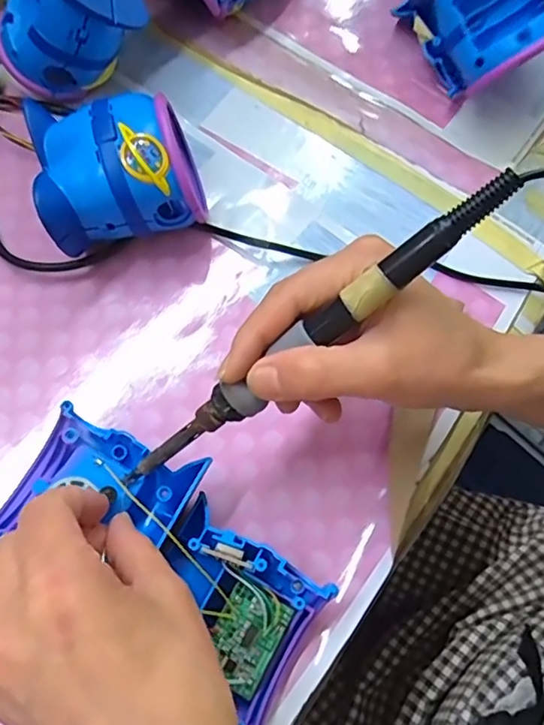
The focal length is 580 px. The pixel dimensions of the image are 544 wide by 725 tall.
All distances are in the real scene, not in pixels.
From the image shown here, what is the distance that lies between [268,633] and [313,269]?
16.7 centimetres

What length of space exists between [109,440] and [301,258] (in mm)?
159

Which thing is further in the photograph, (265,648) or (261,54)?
(261,54)

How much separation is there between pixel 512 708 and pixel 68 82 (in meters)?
0.496

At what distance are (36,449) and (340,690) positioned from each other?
0.320 m

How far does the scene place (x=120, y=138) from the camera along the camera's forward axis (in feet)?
1.013

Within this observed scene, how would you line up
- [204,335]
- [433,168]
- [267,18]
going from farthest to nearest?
1. [267,18]
2. [433,168]
3. [204,335]

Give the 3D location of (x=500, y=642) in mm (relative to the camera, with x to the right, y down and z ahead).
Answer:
(167, 204, 422)

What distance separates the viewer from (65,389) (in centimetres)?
32.5

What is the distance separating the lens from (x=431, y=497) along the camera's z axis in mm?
326

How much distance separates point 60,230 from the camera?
1.019 ft

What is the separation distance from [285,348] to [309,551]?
0.125 metres

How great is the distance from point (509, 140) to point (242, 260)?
21.3 centimetres

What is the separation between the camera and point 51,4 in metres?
0.335

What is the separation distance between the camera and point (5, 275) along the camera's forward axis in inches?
13.80

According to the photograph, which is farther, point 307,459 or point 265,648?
point 307,459

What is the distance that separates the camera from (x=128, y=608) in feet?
0.625

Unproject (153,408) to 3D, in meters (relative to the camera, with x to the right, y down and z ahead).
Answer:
(-0.066, 0.026, 0.324)

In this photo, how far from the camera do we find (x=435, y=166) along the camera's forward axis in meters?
0.394

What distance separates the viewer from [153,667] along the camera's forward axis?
0.602ft

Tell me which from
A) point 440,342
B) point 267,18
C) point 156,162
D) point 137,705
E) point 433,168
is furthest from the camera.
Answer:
point 267,18

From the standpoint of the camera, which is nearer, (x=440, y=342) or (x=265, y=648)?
(x=440, y=342)

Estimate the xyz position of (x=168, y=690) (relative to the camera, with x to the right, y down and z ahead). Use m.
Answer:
(-0.032, 0.103, 0.182)
